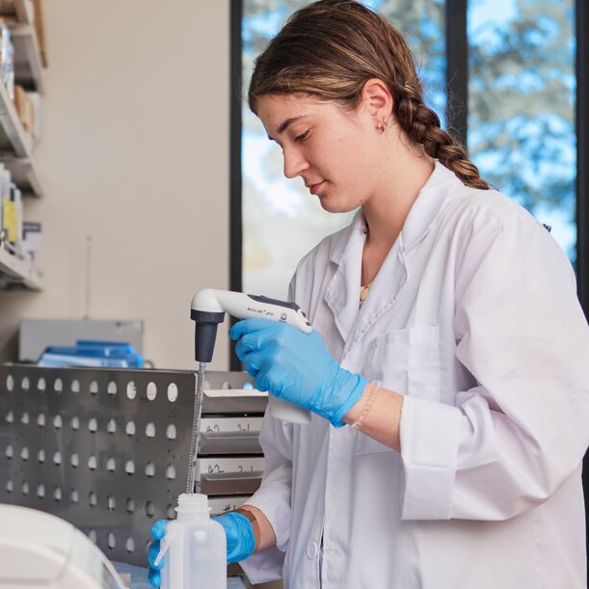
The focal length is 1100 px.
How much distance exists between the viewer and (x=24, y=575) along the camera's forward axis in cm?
76

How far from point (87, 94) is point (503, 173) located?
1.51m

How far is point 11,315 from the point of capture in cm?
372

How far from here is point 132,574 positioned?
1780 mm

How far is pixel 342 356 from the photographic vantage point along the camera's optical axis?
1564 mm

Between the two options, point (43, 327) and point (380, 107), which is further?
point (43, 327)

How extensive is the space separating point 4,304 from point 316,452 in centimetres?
235

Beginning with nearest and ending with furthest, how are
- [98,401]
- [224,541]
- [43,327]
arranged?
[224,541], [98,401], [43,327]

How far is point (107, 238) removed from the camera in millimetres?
3769

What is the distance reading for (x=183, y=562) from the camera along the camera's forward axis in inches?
50.2

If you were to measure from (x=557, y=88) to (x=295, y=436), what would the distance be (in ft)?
8.88

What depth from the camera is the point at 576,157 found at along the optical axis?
3.99 meters

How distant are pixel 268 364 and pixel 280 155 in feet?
8.55

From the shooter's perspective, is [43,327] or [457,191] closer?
[457,191]

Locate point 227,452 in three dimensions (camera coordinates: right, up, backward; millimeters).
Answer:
(-116, -276, -1925)

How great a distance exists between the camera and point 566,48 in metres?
4.02

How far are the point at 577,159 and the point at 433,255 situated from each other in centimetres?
265

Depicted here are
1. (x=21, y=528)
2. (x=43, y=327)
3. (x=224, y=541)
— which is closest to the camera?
(x=21, y=528)

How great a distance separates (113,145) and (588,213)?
1711mm

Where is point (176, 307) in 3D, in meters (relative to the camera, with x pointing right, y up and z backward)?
(-0.40, -0.04, -3.75)

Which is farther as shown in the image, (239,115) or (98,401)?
(239,115)

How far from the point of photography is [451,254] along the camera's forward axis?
148 cm

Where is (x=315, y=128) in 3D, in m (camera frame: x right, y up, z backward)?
(0.03, 0.24, -1.57)
